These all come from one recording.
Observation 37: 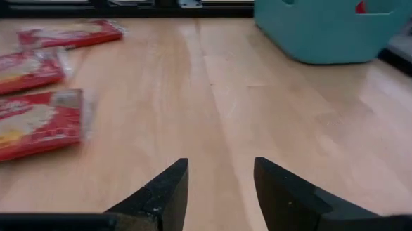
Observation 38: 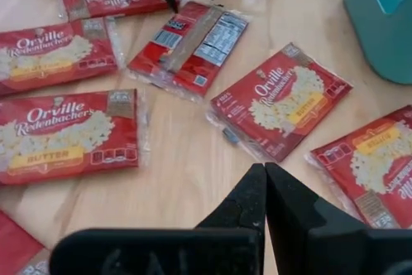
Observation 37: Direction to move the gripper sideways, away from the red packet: right.
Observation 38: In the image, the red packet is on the left.
